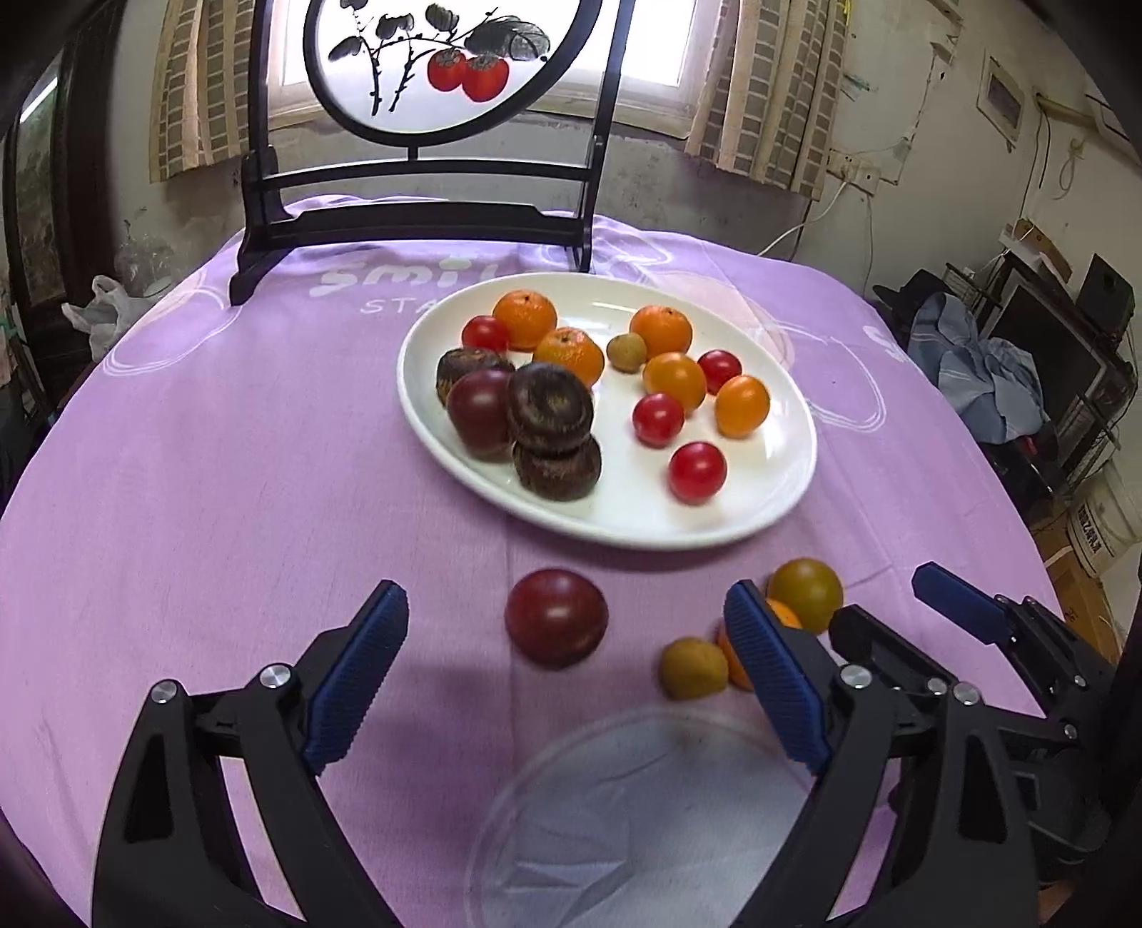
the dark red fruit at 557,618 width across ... 3.9 cm.
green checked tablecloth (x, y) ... Not in view.
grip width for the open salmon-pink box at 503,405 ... No open salmon-pink box visible.
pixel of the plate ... 786,500
